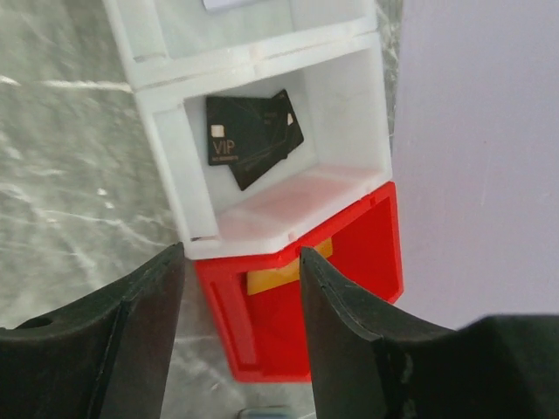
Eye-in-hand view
Of the two, pixel (57, 142) and pixel (383, 223), the one nearest the camera is pixel (57, 142).
The scene depth at pixel (226, 195) is thirty-one centimetres.
From where the picture was taken, pixel (536, 250) is about thirty-seven centimetres away.
Relative to the camera, pixel (384, 107) sits at a depth of thirty-one centimetres.
As the crow flies, pixel (57, 142) to pixel (383, 223) is twenty-seven centimetres.
